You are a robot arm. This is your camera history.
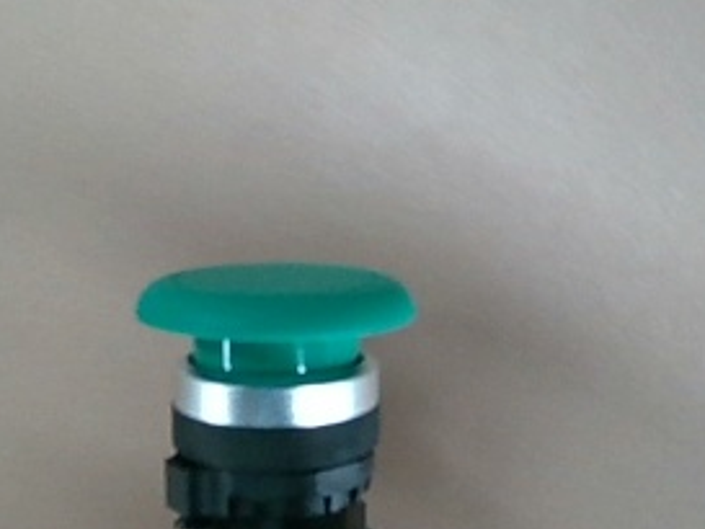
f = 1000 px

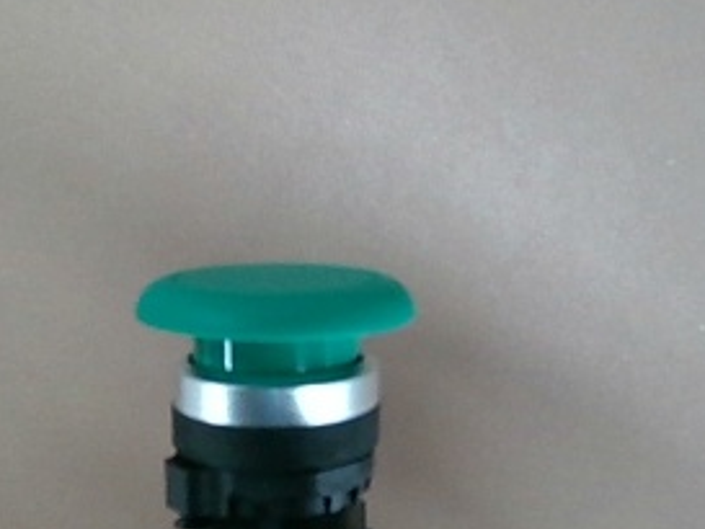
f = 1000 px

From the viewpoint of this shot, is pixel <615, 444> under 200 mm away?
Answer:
no
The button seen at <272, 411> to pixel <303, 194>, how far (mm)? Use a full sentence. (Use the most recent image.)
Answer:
The button seen at <272, 411> and pixel <303, 194> sit about 192 mm from each other.
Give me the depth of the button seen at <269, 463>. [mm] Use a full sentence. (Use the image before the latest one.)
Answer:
The distance from the camera to the button seen at <269, 463> comes out to 132 mm.
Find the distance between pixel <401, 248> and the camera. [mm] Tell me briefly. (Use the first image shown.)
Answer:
Looking through the camera, pixel <401, 248> is about 269 mm away.
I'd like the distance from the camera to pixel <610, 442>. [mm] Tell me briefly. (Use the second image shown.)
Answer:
In camera coordinates, pixel <610, 442> has a depth of 319 mm.
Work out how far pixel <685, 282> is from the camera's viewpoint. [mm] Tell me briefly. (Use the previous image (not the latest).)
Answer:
The camera is separated from pixel <685, 282> by 265 mm.
